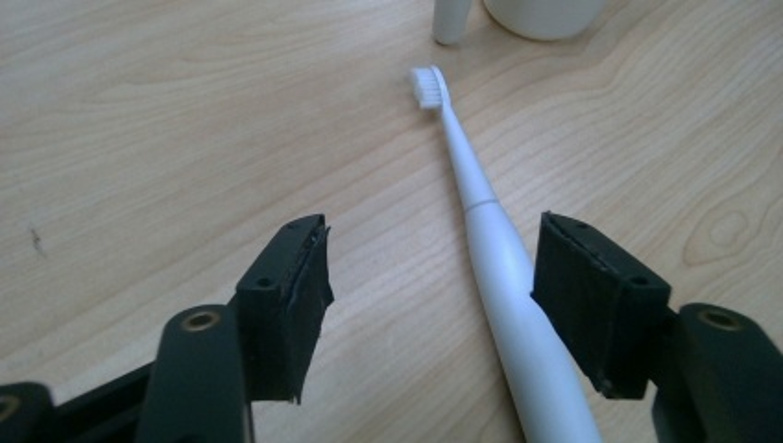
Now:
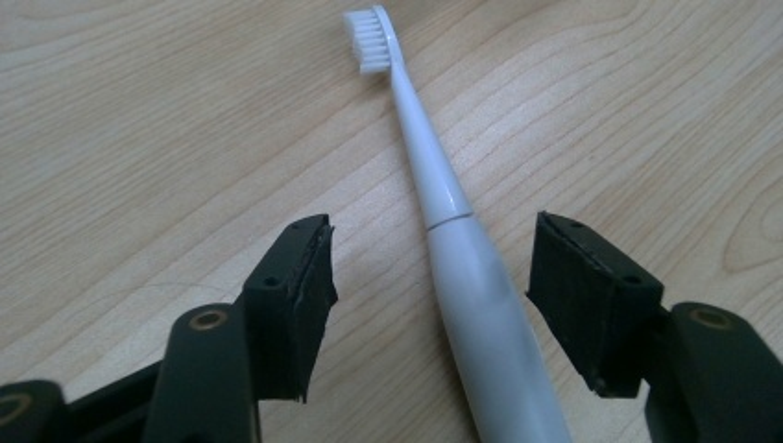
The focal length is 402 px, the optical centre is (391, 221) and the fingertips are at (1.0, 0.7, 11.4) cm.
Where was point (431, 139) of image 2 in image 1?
[469, 151]
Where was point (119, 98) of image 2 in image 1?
[243, 115]
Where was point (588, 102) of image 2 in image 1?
[579, 141]
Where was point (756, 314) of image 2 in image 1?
[710, 297]
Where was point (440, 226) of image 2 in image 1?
[474, 208]
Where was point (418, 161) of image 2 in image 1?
[458, 166]
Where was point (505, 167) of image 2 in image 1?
[519, 180]
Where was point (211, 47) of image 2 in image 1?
[312, 86]
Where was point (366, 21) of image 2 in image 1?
[426, 74]
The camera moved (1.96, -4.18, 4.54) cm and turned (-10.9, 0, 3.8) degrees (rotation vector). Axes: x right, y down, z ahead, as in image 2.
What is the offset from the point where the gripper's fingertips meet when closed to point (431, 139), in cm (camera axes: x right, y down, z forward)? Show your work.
Same point in image 1: (469, 151)
Lens distortion: small
With the camera's turn undone = (469, 151) rotated by (10.9, 0, -3.8) degrees = (466, 63)
Shift in y = 63 - 139 = -76 px
Pixels from centre = 63 - 221 = -158 px
Depth = (focal length · move down - pixels from centre · move ahead) / shift = (402 · (-4.18) - (-158) · 4.54) / (-76) = (-1680.36 - (-717.32)) / (-76) = -963.04 / (-76) = 12.7 cm
Right of the camera = (x - centre x) · depth / focal length = (431 - 391) · 12.7 / 402 = 1.3 cm
Down from the camera = (y - centre y) · depth / focal length = (139 - 221) · 12.7 / 402 = -2.6 cm
From the fingertips = (right, down, depth) - fingertips = (1.3, -2.6, 12.7) - (1.0, 0.7, 11.4) = (0.3, -3.3, 1.3) cm
If I closed now, would that point be between the fingertips? no
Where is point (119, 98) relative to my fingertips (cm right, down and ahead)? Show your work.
Same point in image 1: (243, 115)
Lens distortion: small
With the camera's turn undone = (243, 115) rotated by (10.9, 0, -3.8) degrees = (223, 39)
Shift in x = 223 - 119 = 104 px
Pixels from centre = 223 - 391 = -168 px
Depth = (focal length · move right - pixels from centre · move ahead) / shift = (402 · 1.96 - (-168) · 4.54) / 104 = (787.92 - (-762.72)) / 104 = 1550.64 / 104 = 14.9 cm
Right of the camera = (x - centre x) · depth / focal length = (119 - 391) · 14.9 / 402 = -10.1 cm
Down from the camera = (y - centre y) · depth / focal length = (98 - 221) · 14.9 / 402 = -4.6 cm
From the fingertips = (right, down, depth) - fingertips = (-10.1, -4.6, 14.9) - (1.0, 0.7, 11.4) = (-11.1, -5.3, 3.5) cm
If I closed now, would that point be between the fingertips? no
